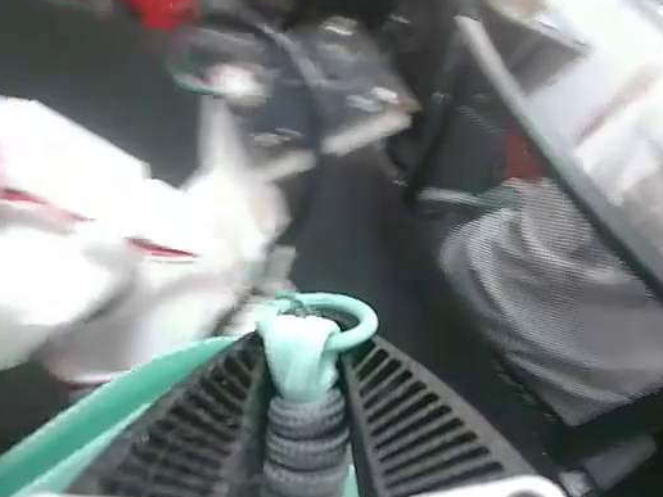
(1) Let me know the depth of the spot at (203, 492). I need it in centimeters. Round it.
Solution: About 8 cm.
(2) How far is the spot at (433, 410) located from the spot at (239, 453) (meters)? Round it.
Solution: I get 0.03 m.
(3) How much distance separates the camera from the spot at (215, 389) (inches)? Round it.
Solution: Depth: 4 in.
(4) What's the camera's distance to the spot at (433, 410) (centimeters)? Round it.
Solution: Roughly 10 cm.
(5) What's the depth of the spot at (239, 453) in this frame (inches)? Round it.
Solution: 4 in.
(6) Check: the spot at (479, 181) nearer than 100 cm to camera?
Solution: Yes
